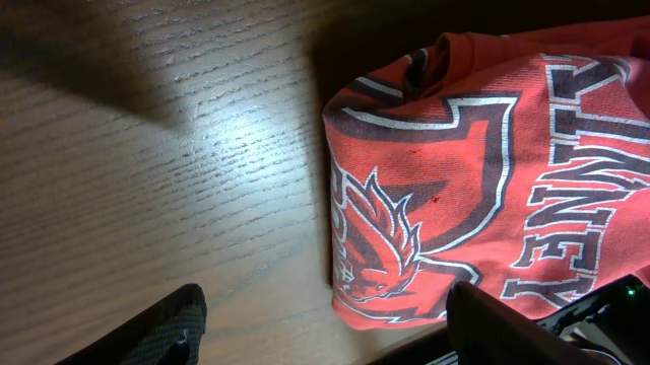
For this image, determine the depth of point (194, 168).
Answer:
about 0.13 meters
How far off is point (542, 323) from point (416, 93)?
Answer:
about 0.32 meters
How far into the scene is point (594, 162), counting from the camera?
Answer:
about 0.12 meters
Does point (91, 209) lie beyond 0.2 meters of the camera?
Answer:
no
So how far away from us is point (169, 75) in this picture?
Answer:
about 0.11 meters
